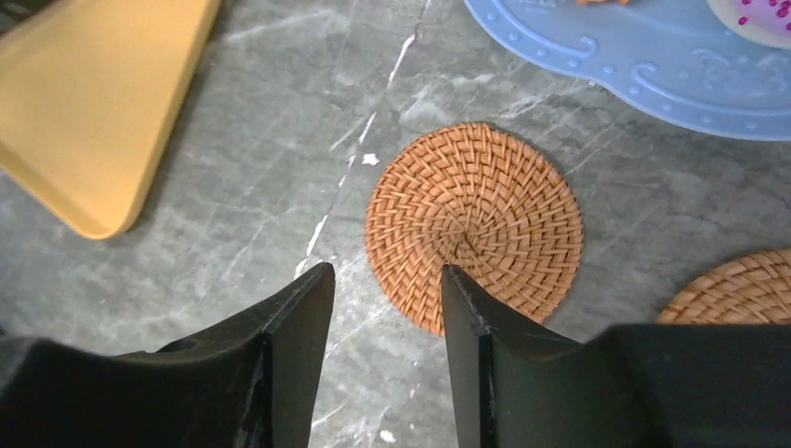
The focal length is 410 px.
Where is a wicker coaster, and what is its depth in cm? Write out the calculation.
Pixel: (473, 209)
Endpoints: (366, 240), (579, 212)
Size in the image = sqrt((579 - 366)**2 + (240 - 212)**2) = 215 px
Physical size ~ 9.8 cm
Distance = focal length * physical size / size in the image = 410 * 9.8 / 215 = 18.7 cm
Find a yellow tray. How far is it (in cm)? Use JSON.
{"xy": [100, 58], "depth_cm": 25.7}
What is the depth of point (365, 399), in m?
0.211
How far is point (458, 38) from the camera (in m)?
0.186
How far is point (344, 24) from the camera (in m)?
0.204
